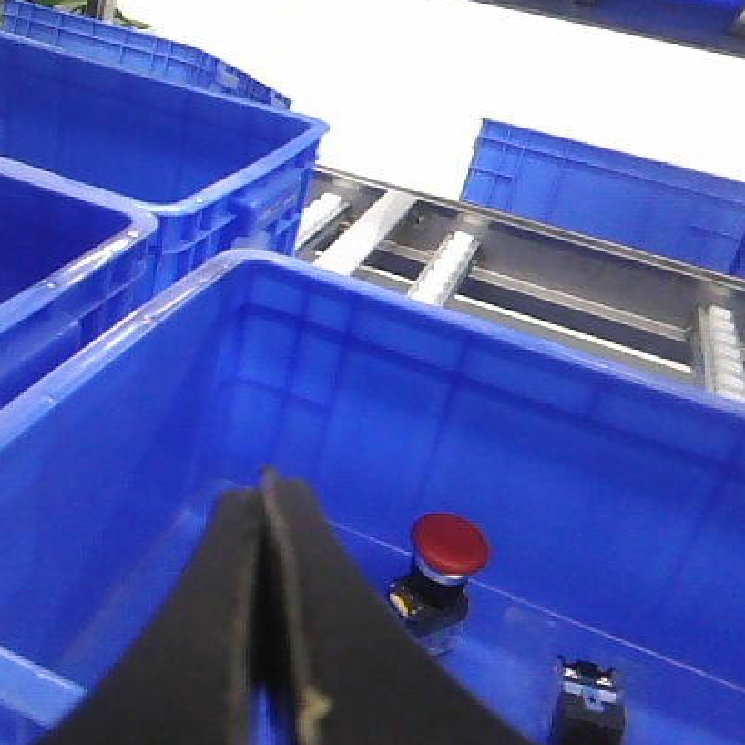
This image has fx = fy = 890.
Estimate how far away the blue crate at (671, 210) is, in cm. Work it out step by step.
Actual size ≈ 10.2 cm
Edges: (598, 237), (621, 153)
Apparent size = √((621 − 598)² + (237 − 153)²) = 87 px
Depth = focal length × actual size ÷ apparent size = 890 × 10.2 ÷ 87 = 104.3 cm
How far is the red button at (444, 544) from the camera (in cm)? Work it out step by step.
Actual size ≈ 3.6 cm
Edges: (412, 544), (487, 544)
Apparent size = 487 − 412 = 75 px
Depth = focal length × actual size ÷ apparent size = 890 × 3.6 ÷ 75 = 42.7 cm
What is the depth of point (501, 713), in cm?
43.1
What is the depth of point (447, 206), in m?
1.148
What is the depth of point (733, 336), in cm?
102.2
